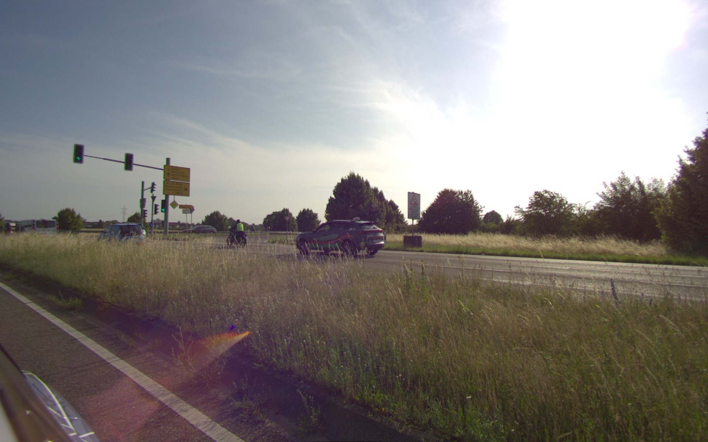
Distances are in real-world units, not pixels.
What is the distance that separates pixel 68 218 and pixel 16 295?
74.0 meters

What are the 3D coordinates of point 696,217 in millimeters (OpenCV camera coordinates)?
(17093, -97, 18106)

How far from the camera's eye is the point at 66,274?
8.70m

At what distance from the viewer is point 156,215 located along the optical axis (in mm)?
41612

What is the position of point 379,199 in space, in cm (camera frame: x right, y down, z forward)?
(476, -307, 5682)

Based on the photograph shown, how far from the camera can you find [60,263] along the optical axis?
34.5 feet

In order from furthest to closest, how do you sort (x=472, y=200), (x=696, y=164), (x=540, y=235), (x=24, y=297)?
(x=472, y=200) → (x=540, y=235) → (x=696, y=164) → (x=24, y=297)

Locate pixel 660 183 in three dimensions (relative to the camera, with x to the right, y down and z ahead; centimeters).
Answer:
(2840, -318, 3348)

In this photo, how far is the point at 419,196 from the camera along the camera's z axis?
2326cm

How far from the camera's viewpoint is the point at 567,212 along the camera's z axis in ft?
107

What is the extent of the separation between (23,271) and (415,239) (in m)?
17.6

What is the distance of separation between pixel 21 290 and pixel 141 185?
154 ft

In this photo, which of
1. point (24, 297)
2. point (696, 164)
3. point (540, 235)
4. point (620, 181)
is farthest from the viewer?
point (620, 181)

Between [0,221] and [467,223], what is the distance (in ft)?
288

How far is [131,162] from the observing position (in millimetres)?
31560

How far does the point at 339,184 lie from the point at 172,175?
17.2 m

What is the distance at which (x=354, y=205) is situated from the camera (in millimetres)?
40886

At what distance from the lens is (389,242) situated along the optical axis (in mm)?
14968

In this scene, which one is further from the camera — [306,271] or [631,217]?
[631,217]

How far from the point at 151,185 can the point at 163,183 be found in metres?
17.2

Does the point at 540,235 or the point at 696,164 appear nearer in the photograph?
the point at 696,164

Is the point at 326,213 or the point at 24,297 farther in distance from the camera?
the point at 326,213

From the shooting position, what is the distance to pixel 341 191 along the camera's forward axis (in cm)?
4117
